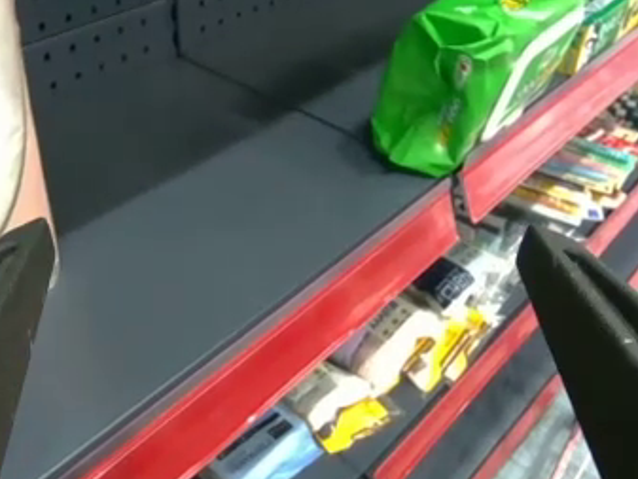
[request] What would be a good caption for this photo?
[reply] Gripper facing red-edged store shelves
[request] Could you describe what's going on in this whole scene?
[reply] A gripper with two black fingers is held in front of store-style shelving, seen at a tilt. The dark grey shelves have red front edges, and the upper one is mostly empty apart from a few items, including a shiny green package. Various small packaged goods are lined up on the shelf below.
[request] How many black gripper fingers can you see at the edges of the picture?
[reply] Two
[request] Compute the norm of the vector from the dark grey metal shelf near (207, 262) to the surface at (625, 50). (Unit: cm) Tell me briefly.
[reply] Around 48.1 centimeters, point to point.
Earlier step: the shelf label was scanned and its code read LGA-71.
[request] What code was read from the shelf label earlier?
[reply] LGA-71
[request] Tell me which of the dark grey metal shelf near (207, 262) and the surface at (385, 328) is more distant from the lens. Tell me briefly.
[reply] That would be the surface at (385, 328).
